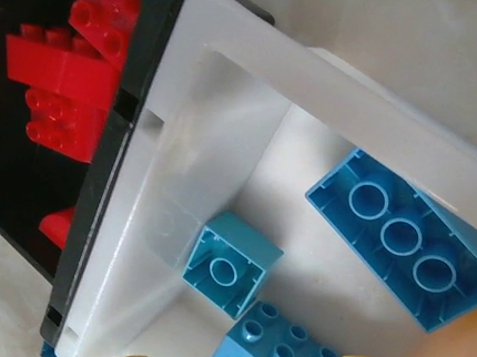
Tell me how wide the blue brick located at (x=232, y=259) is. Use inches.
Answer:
The blue brick located at (x=232, y=259): about 1.3 inches.
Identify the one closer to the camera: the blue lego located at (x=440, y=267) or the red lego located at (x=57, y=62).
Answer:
The blue lego is in front.
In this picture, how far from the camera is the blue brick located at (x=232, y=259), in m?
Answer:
Around 0.181 metres.
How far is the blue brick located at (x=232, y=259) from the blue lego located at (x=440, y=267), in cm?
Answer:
Around 7.9 centimetres, point to point.
